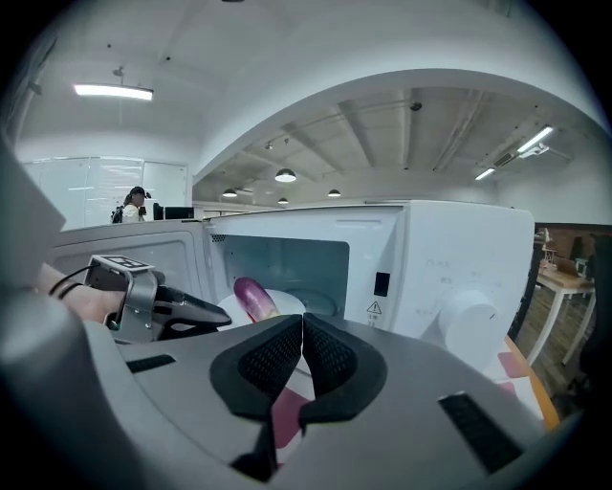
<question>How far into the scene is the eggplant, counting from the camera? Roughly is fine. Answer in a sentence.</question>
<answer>The camera's distance to the eggplant comes out to 0.2 m.</answer>
